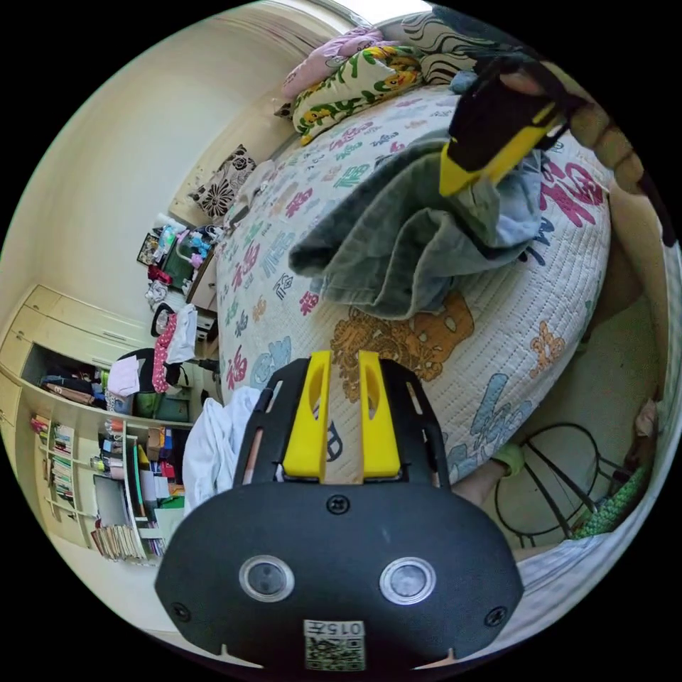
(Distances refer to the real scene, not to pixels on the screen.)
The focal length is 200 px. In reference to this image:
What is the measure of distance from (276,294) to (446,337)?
17.04 inches

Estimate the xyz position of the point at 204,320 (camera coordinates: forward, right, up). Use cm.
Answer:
(187.9, -152.2, 30.5)

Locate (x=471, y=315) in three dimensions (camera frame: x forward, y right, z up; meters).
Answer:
(0.220, 0.163, 0.040)

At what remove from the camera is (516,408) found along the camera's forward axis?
0.169 m

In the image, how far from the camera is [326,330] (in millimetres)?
370

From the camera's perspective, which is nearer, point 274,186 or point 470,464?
point 470,464

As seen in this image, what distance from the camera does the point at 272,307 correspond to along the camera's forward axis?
50.8cm

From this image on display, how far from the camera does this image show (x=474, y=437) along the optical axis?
19.0 cm

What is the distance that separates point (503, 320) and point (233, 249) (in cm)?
135.9

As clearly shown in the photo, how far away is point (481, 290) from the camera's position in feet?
0.710

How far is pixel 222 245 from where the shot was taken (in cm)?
132.7

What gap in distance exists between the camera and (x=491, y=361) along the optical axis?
0.195 m

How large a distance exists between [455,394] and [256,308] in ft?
1.832

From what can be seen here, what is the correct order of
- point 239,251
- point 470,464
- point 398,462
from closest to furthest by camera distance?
point 398,462 → point 470,464 → point 239,251

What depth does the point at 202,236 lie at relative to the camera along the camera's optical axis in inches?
60.61

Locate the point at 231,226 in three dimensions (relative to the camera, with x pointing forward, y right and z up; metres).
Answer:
(1.236, -0.867, 0.937)

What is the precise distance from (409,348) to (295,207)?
0.681 metres

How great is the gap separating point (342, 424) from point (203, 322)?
88.78 inches

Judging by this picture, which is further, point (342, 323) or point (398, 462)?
point (342, 323)

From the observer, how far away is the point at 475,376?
0.668 feet

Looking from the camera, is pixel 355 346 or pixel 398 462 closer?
pixel 398 462

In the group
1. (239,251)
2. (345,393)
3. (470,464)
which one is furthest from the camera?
(239,251)

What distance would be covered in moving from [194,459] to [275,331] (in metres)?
0.333
